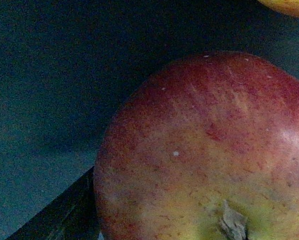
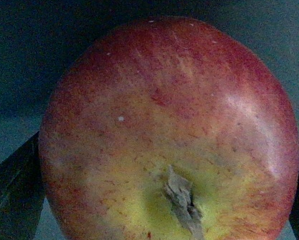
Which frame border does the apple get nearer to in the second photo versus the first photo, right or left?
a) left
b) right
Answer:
a
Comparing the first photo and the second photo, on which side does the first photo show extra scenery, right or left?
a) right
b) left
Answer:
b
